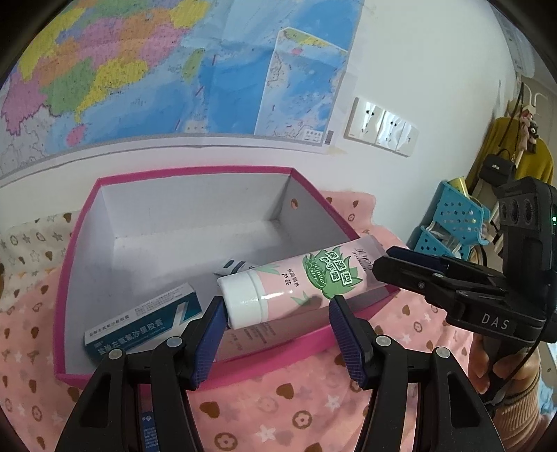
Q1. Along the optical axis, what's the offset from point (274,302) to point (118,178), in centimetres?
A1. roughly 9.2 cm

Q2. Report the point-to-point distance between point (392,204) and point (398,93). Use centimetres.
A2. roughly 34.4 cm

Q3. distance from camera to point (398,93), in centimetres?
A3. roughly 32.2 cm

